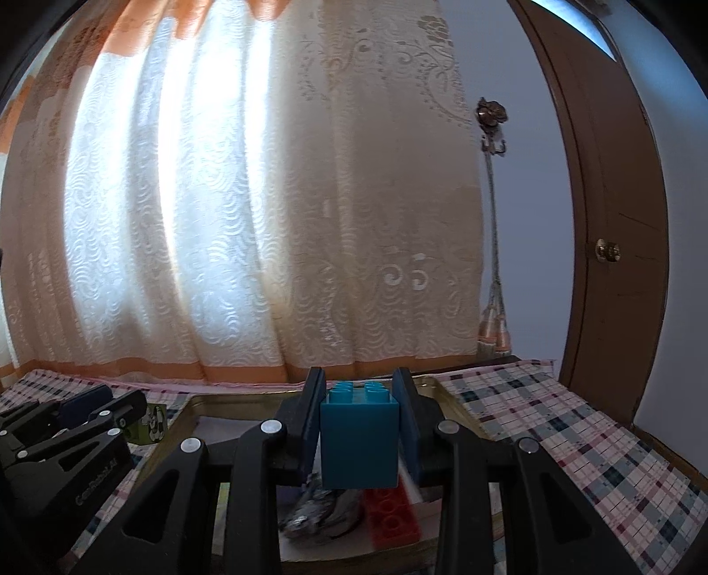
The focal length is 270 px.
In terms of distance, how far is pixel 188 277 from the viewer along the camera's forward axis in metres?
0.339

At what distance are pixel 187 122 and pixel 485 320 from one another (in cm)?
59.3

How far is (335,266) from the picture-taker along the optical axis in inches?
14.13

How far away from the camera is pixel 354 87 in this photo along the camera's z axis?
0.939 ft

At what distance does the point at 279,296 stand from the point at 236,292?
0.062 m

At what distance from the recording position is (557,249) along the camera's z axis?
18.62 inches

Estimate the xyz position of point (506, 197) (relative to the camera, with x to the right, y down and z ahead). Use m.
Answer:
(0.282, -0.203, 0.430)

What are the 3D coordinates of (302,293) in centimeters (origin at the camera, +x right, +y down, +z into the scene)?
(-7.6, -1.6, 36.9)

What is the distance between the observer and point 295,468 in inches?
2.54

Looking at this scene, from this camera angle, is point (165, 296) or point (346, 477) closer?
point (346, 477)

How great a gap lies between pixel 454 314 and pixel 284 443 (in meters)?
0.372

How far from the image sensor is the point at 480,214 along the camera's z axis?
0.360 metres

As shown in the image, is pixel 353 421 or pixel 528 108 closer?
pixel 353 421

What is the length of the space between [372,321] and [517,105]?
56.3 cm

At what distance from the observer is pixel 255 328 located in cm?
36.7

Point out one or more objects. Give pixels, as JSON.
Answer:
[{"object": "brass knob", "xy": [606, 251]}, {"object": "brown wooden door", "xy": [620, 220]}]

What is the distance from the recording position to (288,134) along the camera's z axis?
30.8 centimetres

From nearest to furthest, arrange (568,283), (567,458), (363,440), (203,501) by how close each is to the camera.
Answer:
(203,501) < (363,440) < (567,458) < (568,283)
